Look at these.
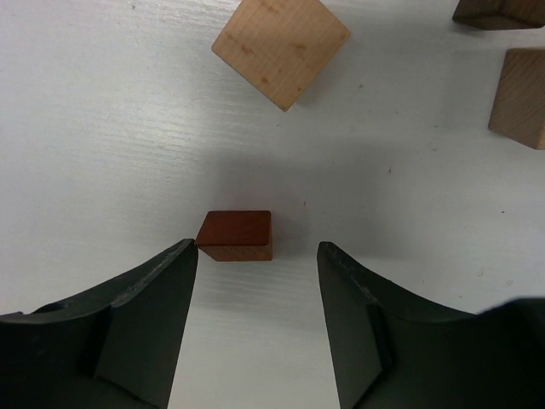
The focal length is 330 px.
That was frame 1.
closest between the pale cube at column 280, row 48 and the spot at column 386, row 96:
The pale cube at column 280, row 48
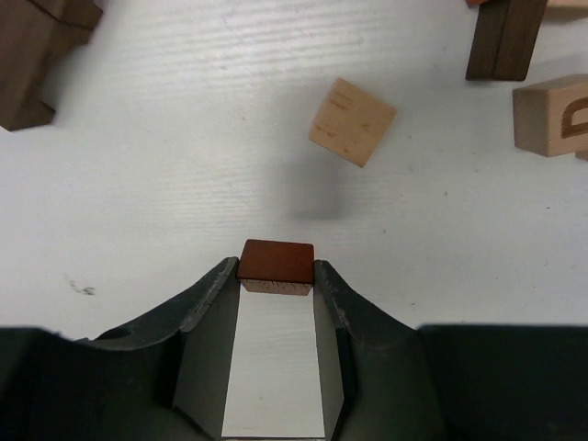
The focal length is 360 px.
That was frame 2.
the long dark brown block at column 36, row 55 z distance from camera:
155 mm
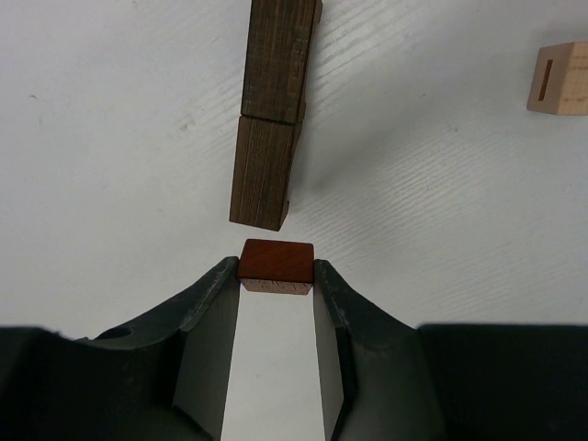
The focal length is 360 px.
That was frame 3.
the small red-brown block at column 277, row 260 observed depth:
147 mm
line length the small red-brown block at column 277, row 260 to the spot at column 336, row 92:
105 mm
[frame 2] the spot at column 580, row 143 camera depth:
157 mm
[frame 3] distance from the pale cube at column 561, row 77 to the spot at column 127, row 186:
245 mm
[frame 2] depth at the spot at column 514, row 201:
198 mm
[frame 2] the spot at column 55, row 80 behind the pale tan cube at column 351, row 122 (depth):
28 mm
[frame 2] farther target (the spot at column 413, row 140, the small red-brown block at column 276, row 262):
The spot at column 413, row 140
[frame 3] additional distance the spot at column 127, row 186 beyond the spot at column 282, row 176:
49 mm
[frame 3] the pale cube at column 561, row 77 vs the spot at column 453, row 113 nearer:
The pale cube at column 561, row 77
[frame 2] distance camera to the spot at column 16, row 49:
155 mm
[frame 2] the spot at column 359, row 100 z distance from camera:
155 mm
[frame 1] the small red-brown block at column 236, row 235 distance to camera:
137 mm
